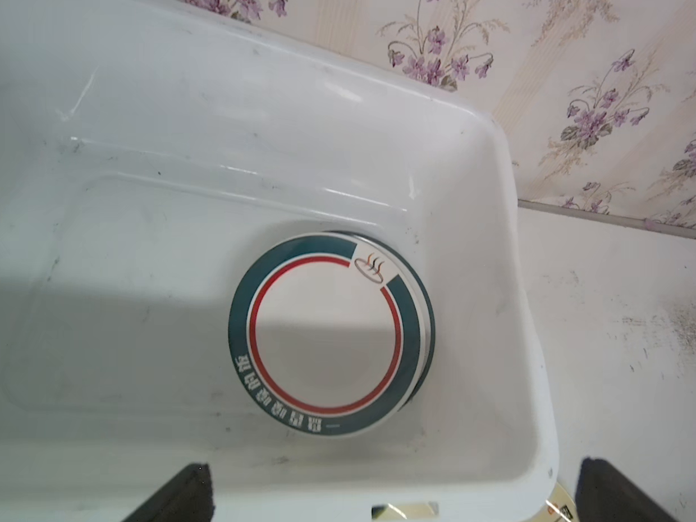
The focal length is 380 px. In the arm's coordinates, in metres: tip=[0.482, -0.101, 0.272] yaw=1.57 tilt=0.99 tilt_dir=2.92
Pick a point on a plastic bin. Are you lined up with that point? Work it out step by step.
Plastic bin: at (108, 140)
Where the gripper would land if lowered straight down: (320, 485)
Offset right in the picture ≈ -0.204 m
Offset up in the picture ≈ 0.269 m
Picture right, in the arm's axes = (cos(yaw), sin(yaw)) = (cos(1.57), sin(1.57)) = (0.001, 1.000)
Picture up, in the arm's axes = (-sin(yaw), cos(yaw)) = (-1.000, 0.001)
Move = offset right · picture right + offset up · picture up = -0.204 · (0.001, 1.000) + 0.269 · (-1.000, 0.001) = (-0.269, -0.204) m
Goal = tip + move = (0.482, -0.101) + (-0.269, -0.204) = (0.213, -0.305) m
Length of the move = √((-0.269)² + (-0.204)²) = 0.338 m
Lined up (within 0.02 m)? 0.338 ≥ 0.02, so no
